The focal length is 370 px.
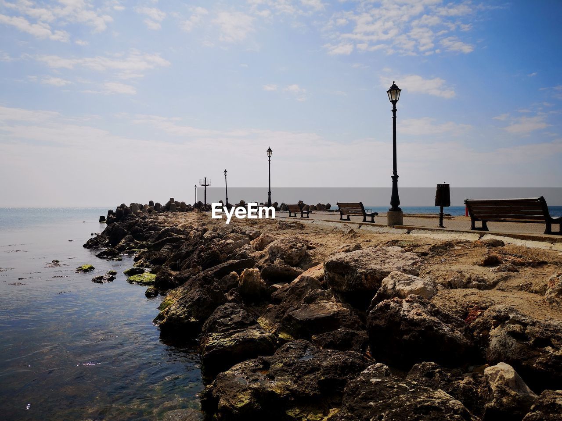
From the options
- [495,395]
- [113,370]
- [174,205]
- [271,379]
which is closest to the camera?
[495,395]

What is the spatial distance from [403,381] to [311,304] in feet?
9.73

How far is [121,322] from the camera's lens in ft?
28.2

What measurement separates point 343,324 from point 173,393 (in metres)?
2.54

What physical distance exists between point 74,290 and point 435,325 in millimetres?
11673

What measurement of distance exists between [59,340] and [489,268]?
26.3ft

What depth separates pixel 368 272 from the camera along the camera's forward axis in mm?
5969

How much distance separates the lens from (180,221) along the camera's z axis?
31.3 m

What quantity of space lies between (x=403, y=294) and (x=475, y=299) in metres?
0.90

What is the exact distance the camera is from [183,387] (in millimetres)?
5277

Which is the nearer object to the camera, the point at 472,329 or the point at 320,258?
the point at 472,329

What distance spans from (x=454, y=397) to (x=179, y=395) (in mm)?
3479

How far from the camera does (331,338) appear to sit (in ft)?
16.5

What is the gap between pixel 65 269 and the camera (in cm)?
1686

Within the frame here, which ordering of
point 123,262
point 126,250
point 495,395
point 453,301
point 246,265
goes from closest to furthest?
1. point 495,395
2. point 453,301
3. point 246,265
4. point 123,262
5. point 126,250

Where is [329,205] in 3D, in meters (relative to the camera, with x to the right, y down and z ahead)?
(5.97, -0.67, 45.75)

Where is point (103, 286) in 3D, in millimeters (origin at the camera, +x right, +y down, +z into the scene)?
(-6014, 2586, 12727)

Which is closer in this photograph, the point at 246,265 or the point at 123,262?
the point at 246,265

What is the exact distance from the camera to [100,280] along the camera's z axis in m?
13.6

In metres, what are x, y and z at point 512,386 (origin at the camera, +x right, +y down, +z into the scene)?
(1.95, 1.48, 3.15)

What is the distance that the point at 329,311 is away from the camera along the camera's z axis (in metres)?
5.70

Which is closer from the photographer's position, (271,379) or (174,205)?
(271,379)

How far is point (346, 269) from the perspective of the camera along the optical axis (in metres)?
6.24
